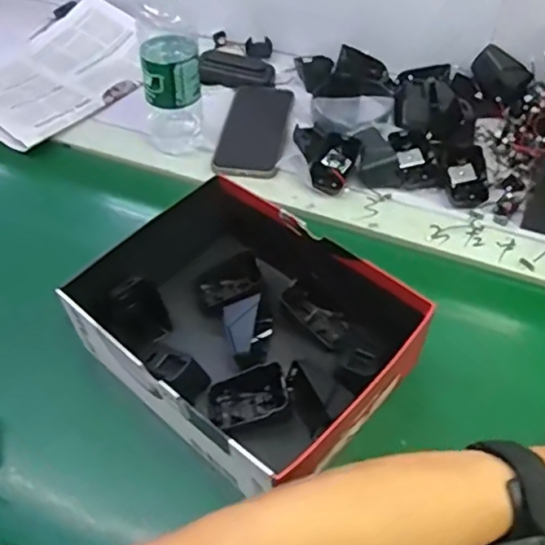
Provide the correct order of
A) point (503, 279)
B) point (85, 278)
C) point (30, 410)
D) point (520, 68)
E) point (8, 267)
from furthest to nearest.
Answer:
point (30, 410), point (8, 267), point (520, 68), point (503, 279), point (85, 278)

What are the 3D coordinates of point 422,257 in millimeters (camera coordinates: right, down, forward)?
(144, -15, 587)

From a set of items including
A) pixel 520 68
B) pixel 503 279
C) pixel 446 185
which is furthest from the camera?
pixel 520 68

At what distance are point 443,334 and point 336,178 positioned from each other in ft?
0.669

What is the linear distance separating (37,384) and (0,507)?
77.4cm

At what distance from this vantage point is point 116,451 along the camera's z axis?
1.251 m

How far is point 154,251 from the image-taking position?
1.839ft

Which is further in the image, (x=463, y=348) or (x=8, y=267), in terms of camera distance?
(x=8, y=267)

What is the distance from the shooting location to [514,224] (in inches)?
25.04

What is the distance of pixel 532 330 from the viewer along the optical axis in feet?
1.914

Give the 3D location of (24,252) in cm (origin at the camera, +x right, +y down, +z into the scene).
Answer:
(-42.8, -3.4, 104.1)

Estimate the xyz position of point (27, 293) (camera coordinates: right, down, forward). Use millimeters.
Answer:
(-447, 39, 1098)

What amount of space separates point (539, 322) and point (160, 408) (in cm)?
36.2

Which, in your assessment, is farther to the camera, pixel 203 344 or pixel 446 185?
pixel 446 185

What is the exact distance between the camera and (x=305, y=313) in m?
0.559

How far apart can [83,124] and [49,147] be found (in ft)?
0.169

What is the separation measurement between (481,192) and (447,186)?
3.5cm

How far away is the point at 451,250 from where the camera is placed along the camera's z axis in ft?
2.034

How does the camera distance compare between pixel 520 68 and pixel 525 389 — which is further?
pixel 520 68

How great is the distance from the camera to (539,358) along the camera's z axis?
58.4 cm

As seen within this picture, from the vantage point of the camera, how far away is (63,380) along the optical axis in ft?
3.931

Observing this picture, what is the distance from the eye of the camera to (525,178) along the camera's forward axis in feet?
2.222

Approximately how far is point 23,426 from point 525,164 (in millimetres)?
1060
